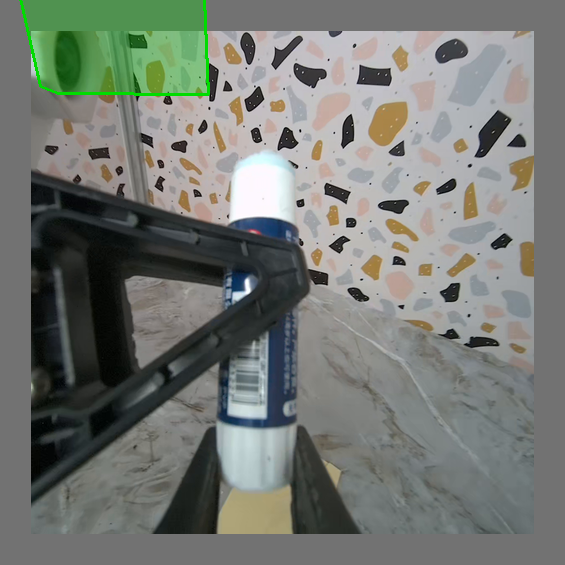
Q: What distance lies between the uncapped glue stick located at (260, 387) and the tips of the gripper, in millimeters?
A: 26 millimetres
